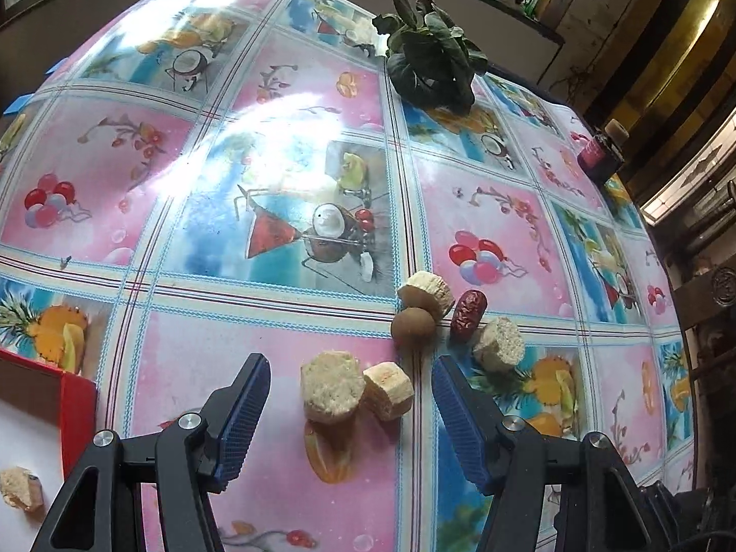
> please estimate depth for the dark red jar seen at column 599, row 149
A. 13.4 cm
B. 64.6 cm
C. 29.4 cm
C
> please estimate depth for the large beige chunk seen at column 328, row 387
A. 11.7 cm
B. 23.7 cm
A
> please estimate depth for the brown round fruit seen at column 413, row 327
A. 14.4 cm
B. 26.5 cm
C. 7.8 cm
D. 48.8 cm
A
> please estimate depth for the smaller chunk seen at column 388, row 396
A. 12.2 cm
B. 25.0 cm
A
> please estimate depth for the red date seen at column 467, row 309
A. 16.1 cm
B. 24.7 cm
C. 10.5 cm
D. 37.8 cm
A
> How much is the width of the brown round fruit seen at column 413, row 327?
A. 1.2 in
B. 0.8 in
B
